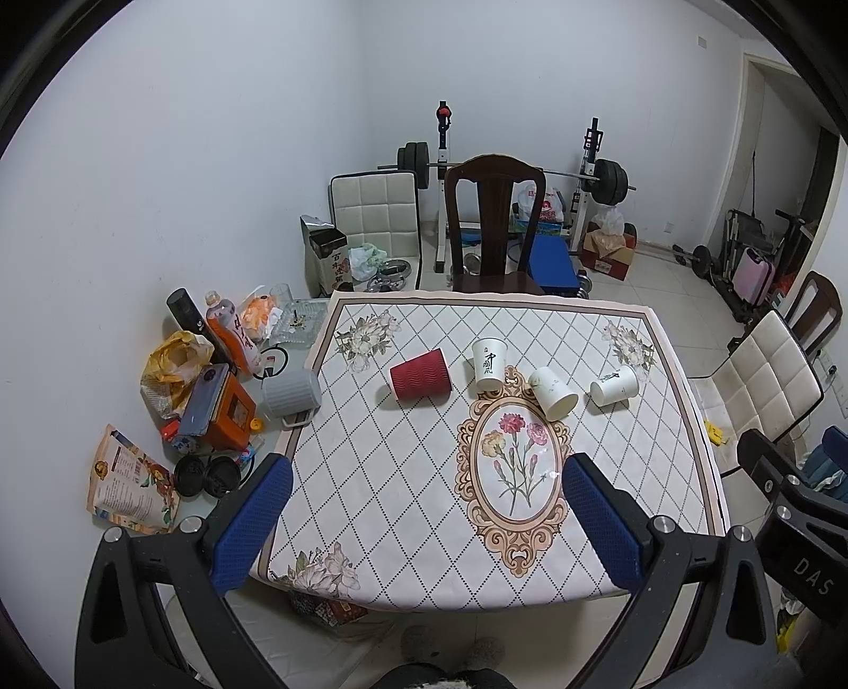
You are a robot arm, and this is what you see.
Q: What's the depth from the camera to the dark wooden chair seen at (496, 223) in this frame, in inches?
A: roughly 49.3 inches
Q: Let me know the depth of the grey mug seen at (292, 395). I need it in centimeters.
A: roughly 56.8 centimeters
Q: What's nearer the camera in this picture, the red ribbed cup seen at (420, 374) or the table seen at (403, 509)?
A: the table
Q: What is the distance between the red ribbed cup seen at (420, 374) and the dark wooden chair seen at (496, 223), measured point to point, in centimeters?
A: roughly 94.2 centimeters
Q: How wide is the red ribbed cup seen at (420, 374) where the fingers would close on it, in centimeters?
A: roughly 10.6 centimeters
